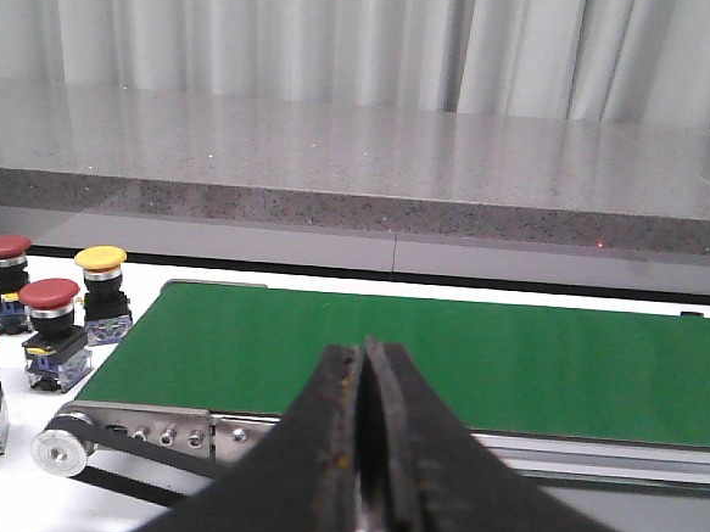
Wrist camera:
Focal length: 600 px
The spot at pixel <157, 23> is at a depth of 1.102 metres.
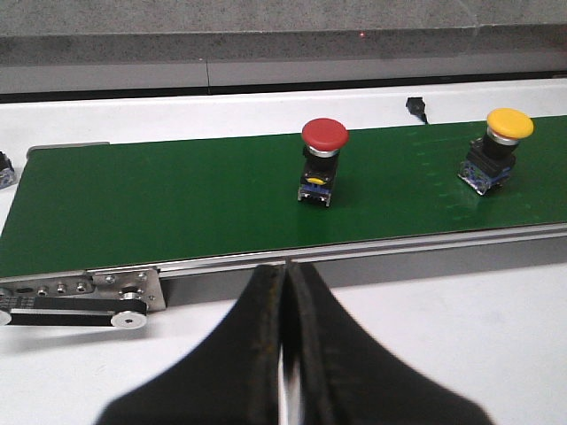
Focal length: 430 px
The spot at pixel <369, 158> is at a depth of 0.443 metres.
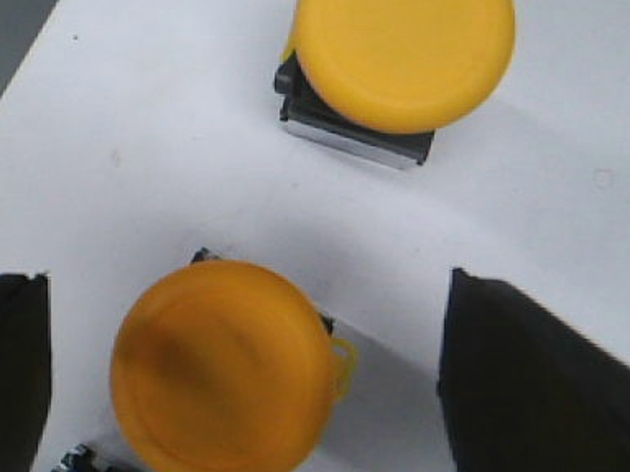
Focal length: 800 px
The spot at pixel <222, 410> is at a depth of 0.137 metres.
